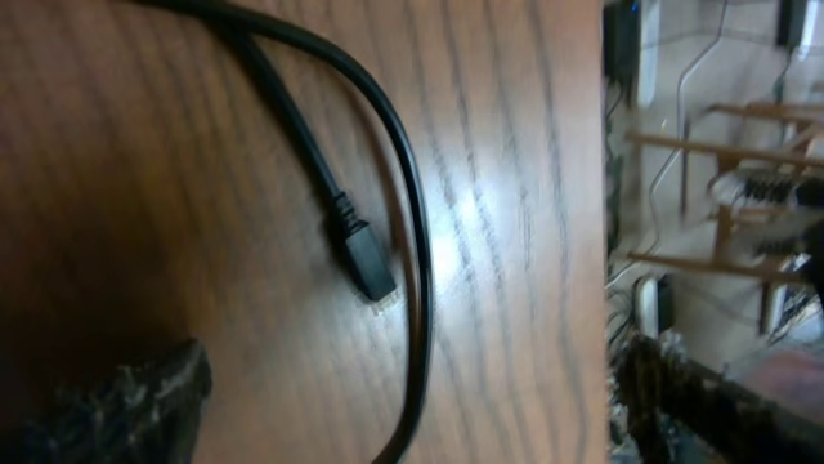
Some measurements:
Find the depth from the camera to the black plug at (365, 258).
11.3 cm.
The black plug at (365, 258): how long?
3.1 cm.
